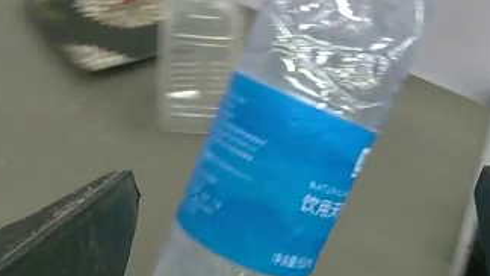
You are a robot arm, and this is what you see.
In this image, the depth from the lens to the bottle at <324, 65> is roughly 0.213 m.
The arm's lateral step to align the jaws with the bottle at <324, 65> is 0.007 m right.
